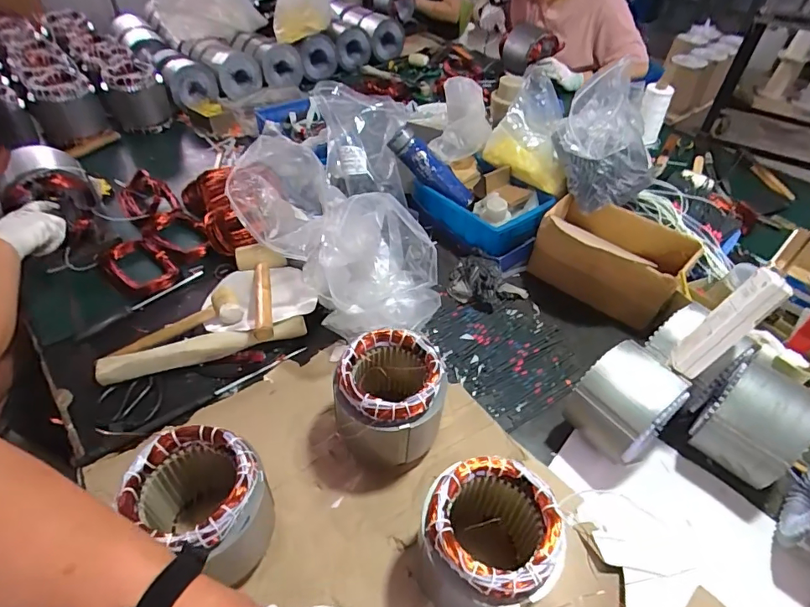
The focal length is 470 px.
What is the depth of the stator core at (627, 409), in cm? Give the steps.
Opposite edges: (655, 359), (592, 444)
True span ~ 16.3 cm
Span in pixels = sqrt((655 - 592)**2 + (444 - 359)**2) = 106 px
Distance from the camera = focal length * true span / span in pixels = 470 * 16.3 / 106 = 72.3 cm
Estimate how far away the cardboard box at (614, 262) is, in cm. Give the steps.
Opposite edges: (536, 234), (689, 300)
True span ~ 33.4 cm
Span in pixels = sqrt((689 - 536)**2 + (300 - 234)**2) = 167 px
Distance from the camera = focal length * true span / span in pixels = 470 * 33.4 / 167 = 94.0 cm
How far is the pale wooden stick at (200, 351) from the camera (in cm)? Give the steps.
Opposite edges: (94, 373), (306, 325)
True span ~ 37.3 cm
Span in pixels = sqrt((306 - 94)**2 + (373 - 325)**2) = 217 px
Distance from the camera = focal length * true span / span in pixels = 470 * 37.3 / 217 = 80.8 cm
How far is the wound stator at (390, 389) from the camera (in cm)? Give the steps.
Opposite edges: (389, 328), (389, 467)
True span ~ 20.1 cm
Span in pixels = 467 - 328 = 139 px
Distance from the camera = focal length * true span / span in pixels = 470 * 20.1 / 139 = 68.0 cm
